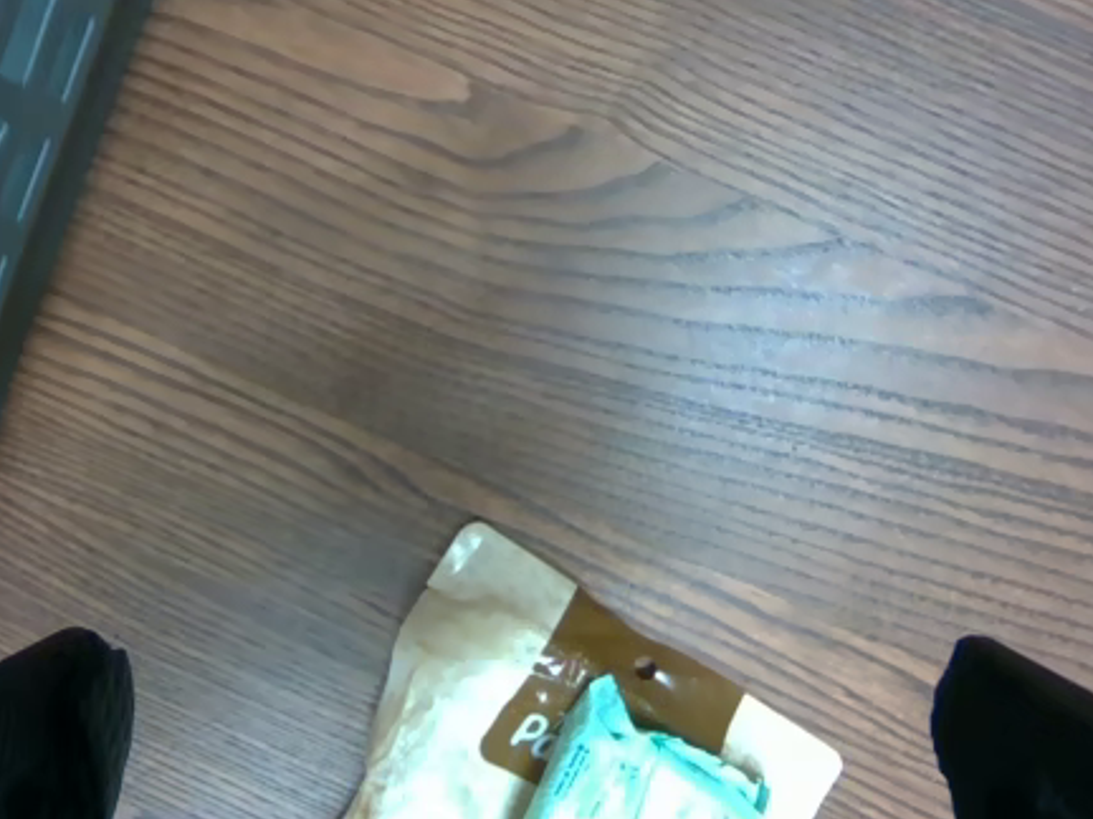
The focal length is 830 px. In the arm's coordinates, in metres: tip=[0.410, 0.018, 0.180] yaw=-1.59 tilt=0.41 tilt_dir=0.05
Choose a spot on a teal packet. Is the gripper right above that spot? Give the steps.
Teal packet: pixel (636, 787)
Spot straight below the gripper: (527, 464)
Error right in the picture ≈ 0.035 m
Error up in the picture ≈ -0.093 m
Picture right, in the arm's axes = (cos(yaw), sin(yaw)) = (cos(-1.59), sin(-1.59)) = (-0.019, -1.000)
Picture up, in the arm's axes = (-sin(yaw), cos(yaw)) = (1.000, -0.019)
Move = error right × picture right + error up × picture up = 0.035 × (-0.019, -1.000) + (-0.093) × (1.000, -0.019) = (-0.094, -0.033) m
Target = tip + move = (0.410, 0.018) + (-0.094, -0.033) = (0.316, -0.015) m
Distance to move = √((-0.094)² + (-0.033)²) = 0.100 m
Lined up (within 0.02 m)? 0.100 ≥ 0.02, so no
